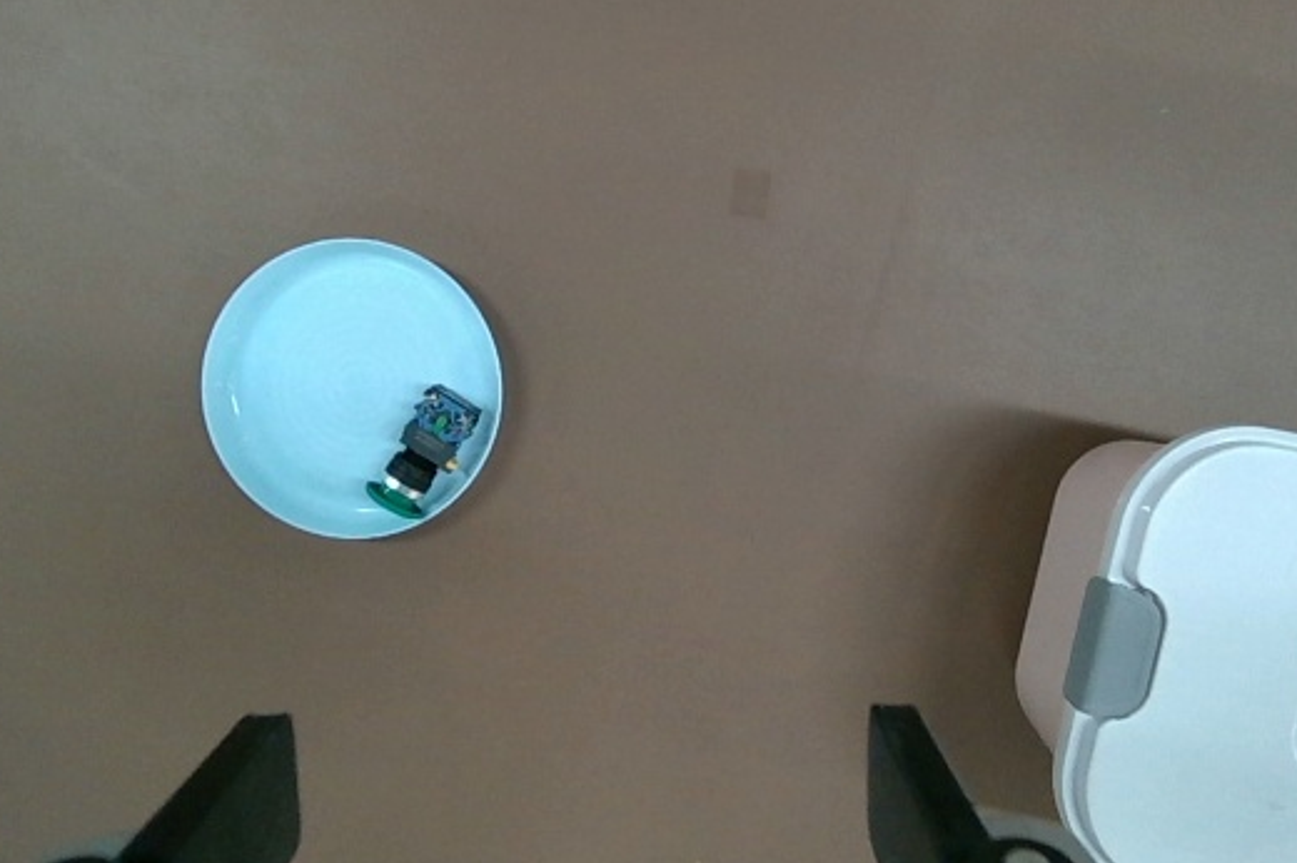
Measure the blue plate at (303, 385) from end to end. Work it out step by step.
Physical span ≈ 18.5 cm
Endpoints: (352, 240), (352, 539)
Span in the image = 539 − 240 = 299 px
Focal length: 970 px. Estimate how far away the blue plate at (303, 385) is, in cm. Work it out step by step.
Distance from the camera = focal length × physical span ÷ span in the image = 970 × 18.5 ÷ 299 = 60.0 cm
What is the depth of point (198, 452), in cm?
61.0
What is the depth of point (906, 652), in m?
0.62
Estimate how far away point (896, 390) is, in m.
0.61
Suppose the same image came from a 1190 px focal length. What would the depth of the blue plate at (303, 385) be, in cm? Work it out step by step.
Distance from the camera = focal length × physical span ÷ span in the image = 1190 × 18.5 ÷ 299 = 73.6 cm
